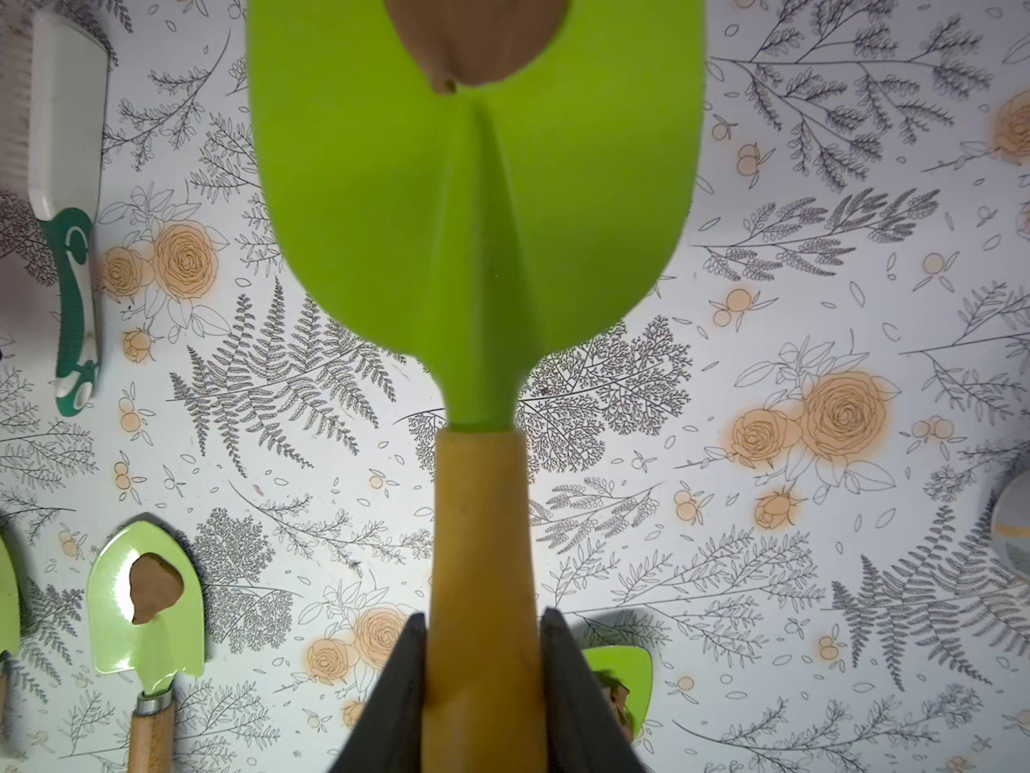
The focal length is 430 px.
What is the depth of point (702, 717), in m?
0.250
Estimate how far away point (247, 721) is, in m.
0.284
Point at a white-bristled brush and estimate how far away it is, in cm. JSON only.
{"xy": [55, 62], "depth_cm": 22.9}
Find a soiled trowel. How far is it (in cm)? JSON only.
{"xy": [145, 597], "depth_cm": 27.2}
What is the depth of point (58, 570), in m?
0.284
